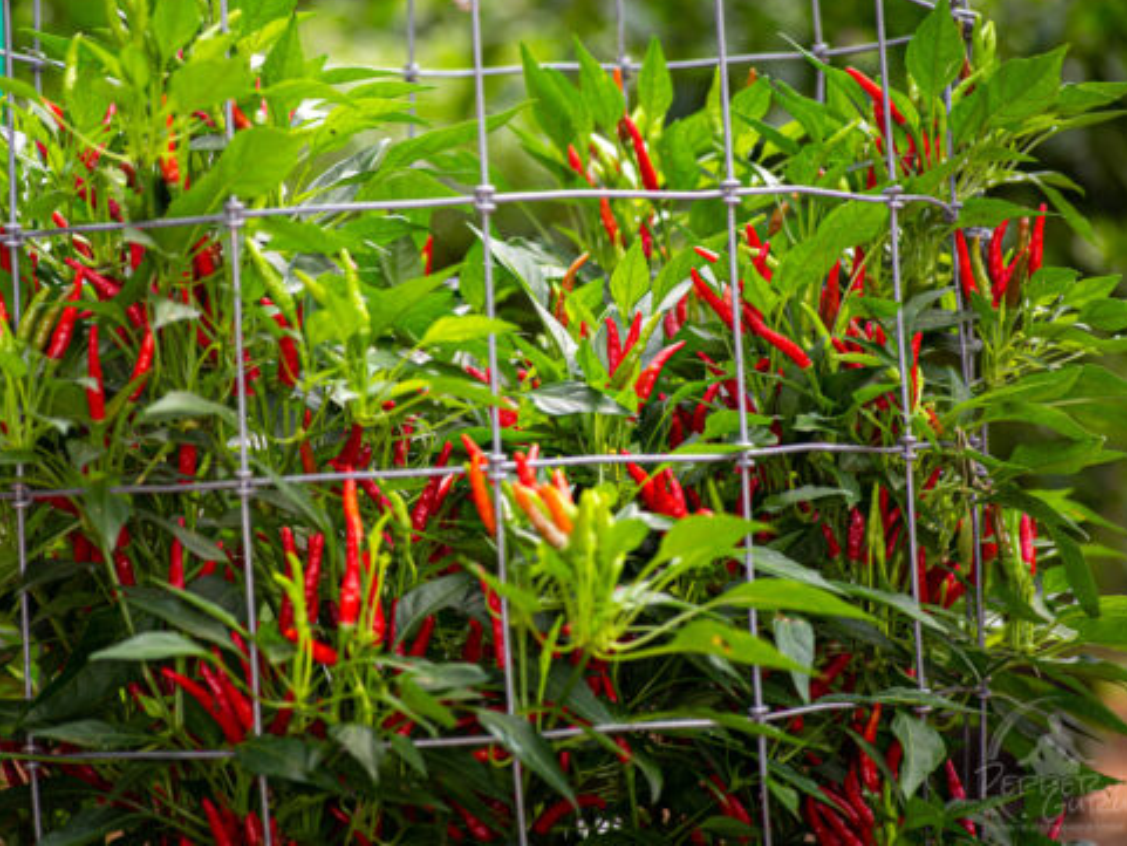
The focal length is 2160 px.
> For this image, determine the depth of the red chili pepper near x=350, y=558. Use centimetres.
82.6 centimetres
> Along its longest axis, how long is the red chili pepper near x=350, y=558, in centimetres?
5.6 centimetres
